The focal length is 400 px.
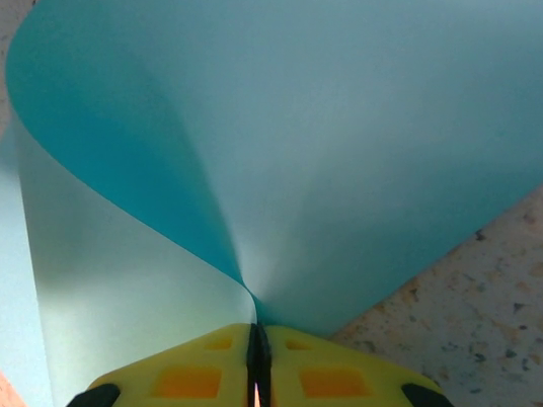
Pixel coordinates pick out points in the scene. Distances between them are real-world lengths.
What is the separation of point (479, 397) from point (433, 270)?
27 mm

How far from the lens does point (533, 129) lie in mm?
67

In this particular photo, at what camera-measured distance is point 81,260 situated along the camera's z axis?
0.108 metres

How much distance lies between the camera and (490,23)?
66 mm

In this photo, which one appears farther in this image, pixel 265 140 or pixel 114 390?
pixel 265 140

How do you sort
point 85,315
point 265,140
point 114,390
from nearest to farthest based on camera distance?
point 114,390, point 265,140, point 85,315

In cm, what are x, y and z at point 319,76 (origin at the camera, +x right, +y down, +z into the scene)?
(0.9, -2.5, 7.7)

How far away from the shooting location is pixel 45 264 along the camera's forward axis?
0.113 m

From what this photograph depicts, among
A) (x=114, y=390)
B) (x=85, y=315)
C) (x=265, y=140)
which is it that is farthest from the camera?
(x=85, y=315)

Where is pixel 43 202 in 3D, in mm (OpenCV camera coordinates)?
(-65, 0, 108)

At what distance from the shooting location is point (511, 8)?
0.065 m

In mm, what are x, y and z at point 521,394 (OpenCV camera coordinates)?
(47, 36, 77)

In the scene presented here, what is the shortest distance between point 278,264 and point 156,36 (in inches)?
2.26

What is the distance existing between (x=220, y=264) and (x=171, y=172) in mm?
24

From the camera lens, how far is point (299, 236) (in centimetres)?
8.5

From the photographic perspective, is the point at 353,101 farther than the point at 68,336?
No

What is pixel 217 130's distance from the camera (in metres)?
0.086

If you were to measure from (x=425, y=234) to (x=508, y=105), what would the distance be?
26 millimetres

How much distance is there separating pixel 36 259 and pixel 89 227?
2.5 cm

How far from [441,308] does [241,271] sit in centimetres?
4.2

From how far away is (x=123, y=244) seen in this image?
0.332 feet

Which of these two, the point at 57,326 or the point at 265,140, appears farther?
the point at 57,326

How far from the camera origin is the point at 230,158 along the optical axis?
86 millimetres
